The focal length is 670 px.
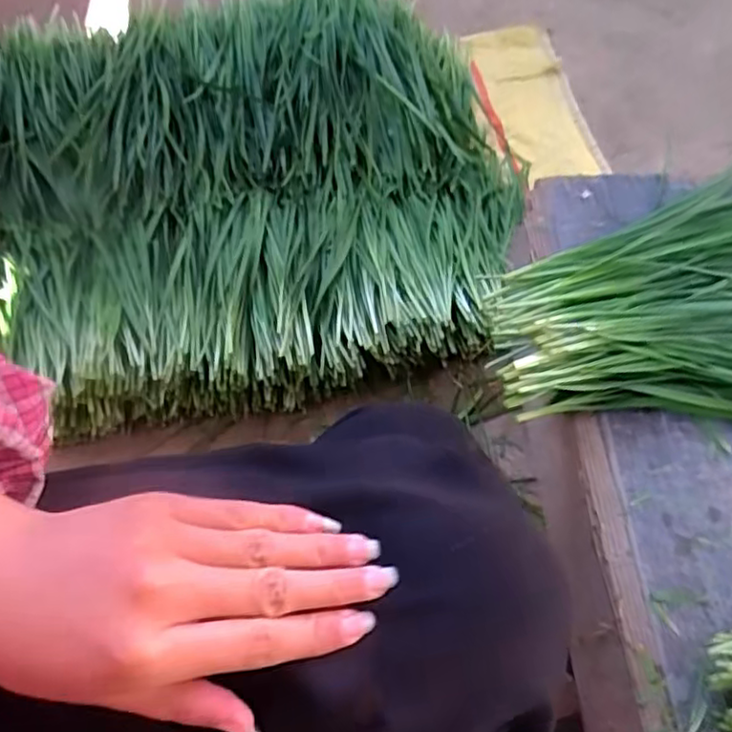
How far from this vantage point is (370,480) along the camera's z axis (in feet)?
0.863

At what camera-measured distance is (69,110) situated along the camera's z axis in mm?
987

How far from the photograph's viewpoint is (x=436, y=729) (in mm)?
231

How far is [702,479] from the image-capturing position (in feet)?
1.612

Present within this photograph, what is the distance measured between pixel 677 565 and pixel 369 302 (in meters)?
0.473

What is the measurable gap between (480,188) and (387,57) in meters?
0.313

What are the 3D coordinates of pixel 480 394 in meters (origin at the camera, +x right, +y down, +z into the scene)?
(0.147, 0.036, 0.855)

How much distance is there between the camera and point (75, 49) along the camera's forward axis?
1.084 meters

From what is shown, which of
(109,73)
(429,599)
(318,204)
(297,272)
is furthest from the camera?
(109,73)

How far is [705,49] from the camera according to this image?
1149 millimetres

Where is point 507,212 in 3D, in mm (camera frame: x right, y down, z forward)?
(214, -231, 993)

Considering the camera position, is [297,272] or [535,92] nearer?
[297,272]

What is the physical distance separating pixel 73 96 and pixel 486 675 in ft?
3.473

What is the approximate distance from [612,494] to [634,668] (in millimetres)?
116

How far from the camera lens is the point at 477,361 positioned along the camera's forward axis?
2.754 feet

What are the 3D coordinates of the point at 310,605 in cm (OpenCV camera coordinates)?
(-1.9, 8.2, 23.0)

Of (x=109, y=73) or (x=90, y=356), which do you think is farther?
(x=109, y=73)

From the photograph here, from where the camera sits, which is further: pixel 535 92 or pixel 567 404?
pixel 535 92

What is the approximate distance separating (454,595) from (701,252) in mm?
465

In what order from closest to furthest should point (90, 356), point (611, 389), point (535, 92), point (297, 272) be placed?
1. point (611, 389)
2. point (90, 356)
3. point (297, 272)
4. point (535, 92)

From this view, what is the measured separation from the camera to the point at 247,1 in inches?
45.74

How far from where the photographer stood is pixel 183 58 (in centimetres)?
110.5

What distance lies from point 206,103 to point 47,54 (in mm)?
261
